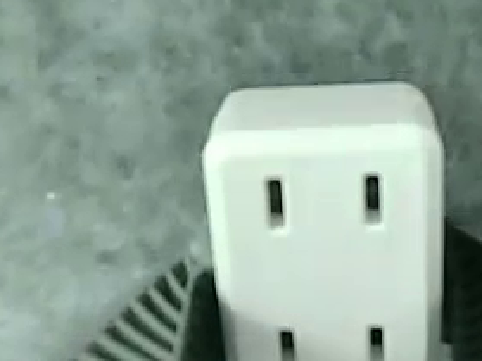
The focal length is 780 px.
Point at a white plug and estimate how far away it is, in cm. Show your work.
Position in the image: (320, 175)
Opposite edges: (215, 271), (441, 271)
Size in pixels = 441 - 215 = 226 px
Real size ~ 2.9 cm
Distance from the camera = focal length * real size / size in pixels = 780 * 2.9 / 226 = 10.0 cm
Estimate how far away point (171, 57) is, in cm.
11.1
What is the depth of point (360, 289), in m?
0.100
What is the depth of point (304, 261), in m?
0.099
